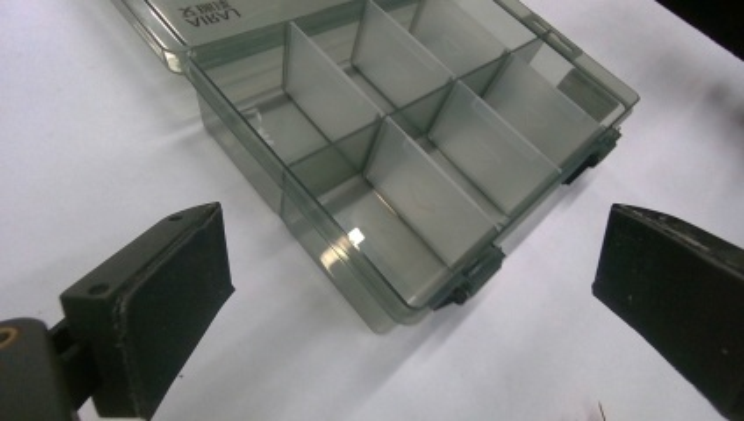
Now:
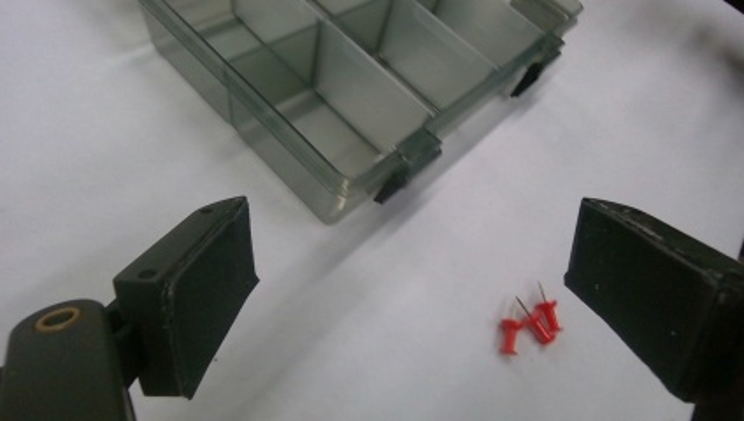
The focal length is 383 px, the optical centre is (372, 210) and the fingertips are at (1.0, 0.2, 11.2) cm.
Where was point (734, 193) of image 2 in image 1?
out of view
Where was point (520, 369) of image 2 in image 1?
out of view
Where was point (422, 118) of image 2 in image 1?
[486, 229]
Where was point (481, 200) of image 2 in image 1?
[535, 302]
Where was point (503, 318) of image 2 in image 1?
out of view
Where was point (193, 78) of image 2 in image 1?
[243, 164]
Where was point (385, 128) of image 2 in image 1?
[439, 227]
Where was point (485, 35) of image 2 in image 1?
[535, 120]
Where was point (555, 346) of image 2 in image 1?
out of view
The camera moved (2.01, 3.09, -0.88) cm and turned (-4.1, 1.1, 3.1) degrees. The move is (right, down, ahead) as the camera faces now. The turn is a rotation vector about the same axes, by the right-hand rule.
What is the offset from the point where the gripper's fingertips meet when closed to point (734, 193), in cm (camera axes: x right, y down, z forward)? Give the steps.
In image 1: out of view, so can't triangulate
Estimated depth ≈ 24.6 cm
Right of the camera ≈ 23.5 cm
Down from the camera ≈ -1.1 cm
From the fingertips = (right, down, depth) - fingertips = (23.5, -1.1, 24.6) - (1.0, 0.2, 11.2) = (22.5, -1.3, 13.4) cm
Between the fingers? no
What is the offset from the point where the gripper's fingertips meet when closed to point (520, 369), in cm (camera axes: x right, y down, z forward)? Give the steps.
In image 1: out of view, so can't triangulate
Estimated depth ≈ 15.7 cm
Right of the camera = (x - centre x) · depth / focal length = (520 - 372) · 15.7 / 383 = 6.1 cm
Down from the camera = (y - centre y) · depth / focal length = (369 - 210) · 15.7 / 383 = 6.5 cm
From the fingertips = (right, down, depth) - fingertips = (6.1, 6.5, 15.7) - (1.0, 0.2, 11.2) = (5.1, 6.3, 4.5) cm
Between the fingers? no
